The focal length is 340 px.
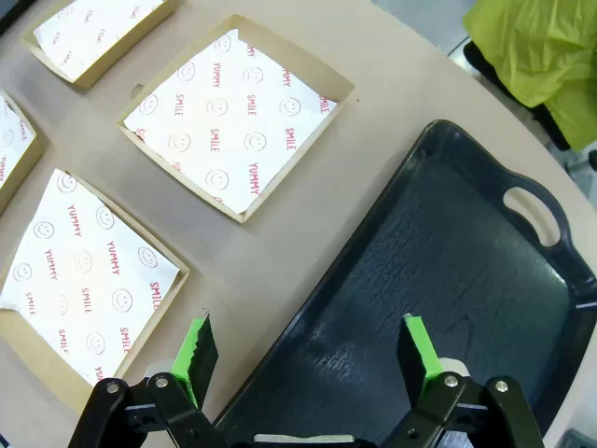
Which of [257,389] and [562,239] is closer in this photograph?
[257,389]

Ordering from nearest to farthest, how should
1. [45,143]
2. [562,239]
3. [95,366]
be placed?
[95,366], [45,143], [562,239]

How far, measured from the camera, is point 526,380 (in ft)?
0.850

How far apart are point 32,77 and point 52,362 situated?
28.5 cm

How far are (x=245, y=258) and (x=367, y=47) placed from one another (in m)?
0.236

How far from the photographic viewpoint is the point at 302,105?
10.71 inches

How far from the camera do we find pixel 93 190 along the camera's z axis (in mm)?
228

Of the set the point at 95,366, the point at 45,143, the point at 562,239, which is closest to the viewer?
the point at 95,366

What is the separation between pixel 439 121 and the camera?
0.257m

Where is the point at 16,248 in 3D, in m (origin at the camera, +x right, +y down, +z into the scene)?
(-0.250, 0.015, 0.223)

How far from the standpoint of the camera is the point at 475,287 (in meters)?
0.265

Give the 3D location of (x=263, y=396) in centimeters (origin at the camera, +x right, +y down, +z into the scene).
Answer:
(-2.7, 12.1, 22.8)

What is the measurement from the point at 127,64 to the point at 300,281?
25.4 cm

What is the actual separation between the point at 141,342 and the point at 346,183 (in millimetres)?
204

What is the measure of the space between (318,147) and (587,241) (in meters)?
0.345

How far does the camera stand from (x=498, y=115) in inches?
12.18

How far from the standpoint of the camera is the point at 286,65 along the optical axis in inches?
10.69

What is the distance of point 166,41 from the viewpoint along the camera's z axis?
27.2 centimetres

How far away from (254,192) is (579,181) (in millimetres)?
1150

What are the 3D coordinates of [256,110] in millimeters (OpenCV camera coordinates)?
(-36, -100, 266)

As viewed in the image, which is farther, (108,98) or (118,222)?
(108,98)

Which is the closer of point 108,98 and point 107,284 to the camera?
point 107,284

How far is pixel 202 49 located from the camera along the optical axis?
0.834ft
